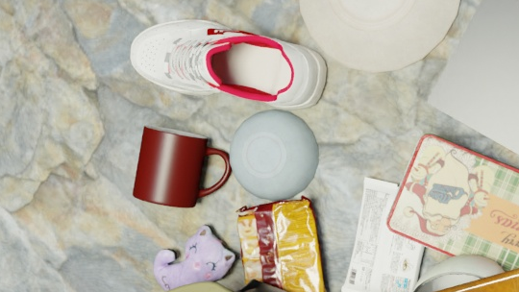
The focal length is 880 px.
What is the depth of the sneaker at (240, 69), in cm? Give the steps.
Edges: (130, 47), (326, 77)
True size across the view ≈ 22.1 cm
Size in pixels = √((326 − 130)² + (77 − 47)²) = 198 px
Depth = focal length × true size ÷ size in pixels = 880 × 22.1 ÷ 198 = 98.2 cm
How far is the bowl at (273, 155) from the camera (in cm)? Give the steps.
Edges: (275, 109), (275, 201)
True size across the view ≈ 10.5 cm
Size in pixels = 201 − 109 = 92 px
Depth = focal length × true size ÷ size in pixels = 880 × 10.5 ÷ 92 = 100.4 cm
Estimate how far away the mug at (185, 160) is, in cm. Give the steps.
Edges: (138, 159), (231, 175)
True size across the view ≈ 11.0 cm
Size in pixels = √((231 − 138)² + (175 − 159)²) = 94 px
Depth = focal length × true size ÷ size in pixels = 880 × 11.0 ÷ 94 = 103.0 cm
